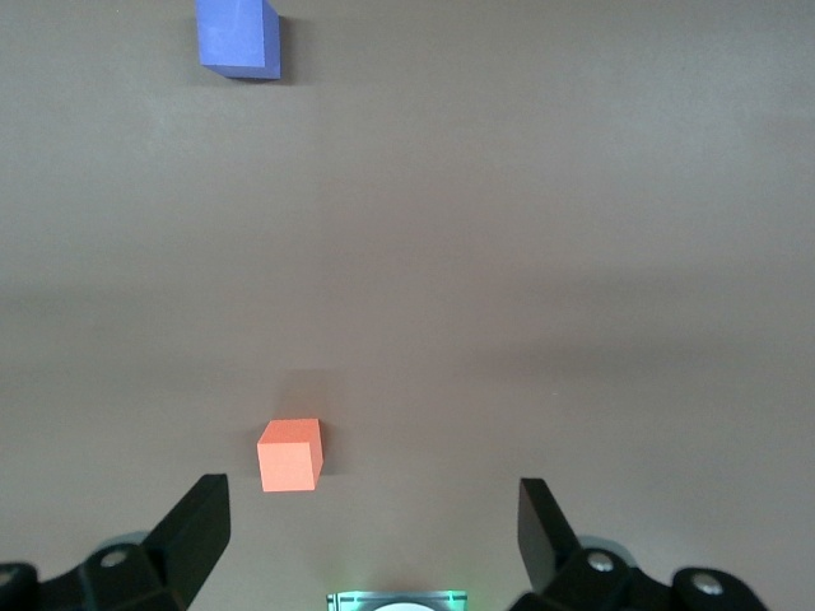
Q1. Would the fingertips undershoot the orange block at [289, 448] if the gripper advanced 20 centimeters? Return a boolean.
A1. true

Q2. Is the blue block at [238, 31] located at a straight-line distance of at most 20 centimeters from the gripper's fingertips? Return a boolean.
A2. false

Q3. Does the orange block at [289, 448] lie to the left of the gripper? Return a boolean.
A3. true

